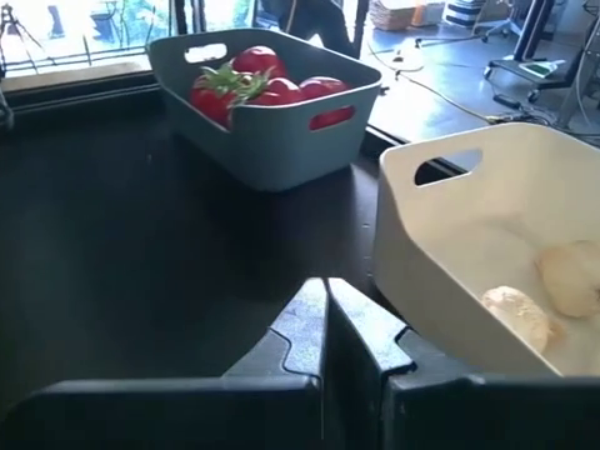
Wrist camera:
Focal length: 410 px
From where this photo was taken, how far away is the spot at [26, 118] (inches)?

Approximately 15 in.

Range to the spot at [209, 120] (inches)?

It's roughly 13 in from the lens.

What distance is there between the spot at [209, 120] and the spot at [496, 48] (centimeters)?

Close to 441 cm.

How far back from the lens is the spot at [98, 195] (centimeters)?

31 cm, roughly.

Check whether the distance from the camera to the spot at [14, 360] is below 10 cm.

no

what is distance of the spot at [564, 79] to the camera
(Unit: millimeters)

Roughly 2787 mm from the viewpoint.

